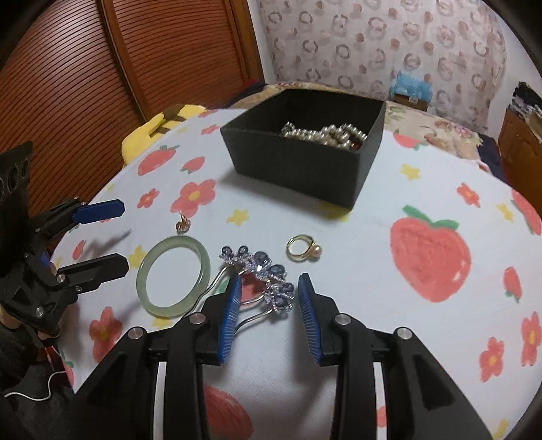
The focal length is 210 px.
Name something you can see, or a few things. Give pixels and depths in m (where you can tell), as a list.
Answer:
- pale green jade bangle (173, 276)
- black open box (305, 162): 0.152 m
- gold pearl ring (301, 250)
- small gold pendant (183, 225): 0.186 m
- pearl necklace (325, 134)
- blue jewelled hair comb (261, 274): 0.134 m

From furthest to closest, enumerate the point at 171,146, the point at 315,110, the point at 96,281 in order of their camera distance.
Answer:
the point at 171,146
the point at 315,110
the point at 96,281

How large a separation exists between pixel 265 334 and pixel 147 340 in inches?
2.93

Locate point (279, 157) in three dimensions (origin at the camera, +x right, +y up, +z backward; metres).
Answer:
(0.008, 0.058, -0.164)

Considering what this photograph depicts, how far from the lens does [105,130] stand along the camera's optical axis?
1.904 feet

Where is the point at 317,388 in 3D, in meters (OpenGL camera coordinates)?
(0.027, -0.092, -0.092)

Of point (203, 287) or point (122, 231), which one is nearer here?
point (203, 287)

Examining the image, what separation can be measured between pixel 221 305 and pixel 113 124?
93.5 centimetres

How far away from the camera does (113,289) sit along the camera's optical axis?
0.513 feet

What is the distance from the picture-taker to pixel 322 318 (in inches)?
3.15

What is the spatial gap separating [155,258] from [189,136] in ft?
0.803

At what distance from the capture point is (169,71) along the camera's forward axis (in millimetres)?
666

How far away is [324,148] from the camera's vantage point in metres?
0.132

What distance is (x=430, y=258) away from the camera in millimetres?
122

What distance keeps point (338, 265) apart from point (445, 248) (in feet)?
0.313

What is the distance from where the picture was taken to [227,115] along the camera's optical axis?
348 millimetres

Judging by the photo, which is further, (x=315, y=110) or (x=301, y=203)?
(x=315, y=110)

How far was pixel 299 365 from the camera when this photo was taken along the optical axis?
0.337ft
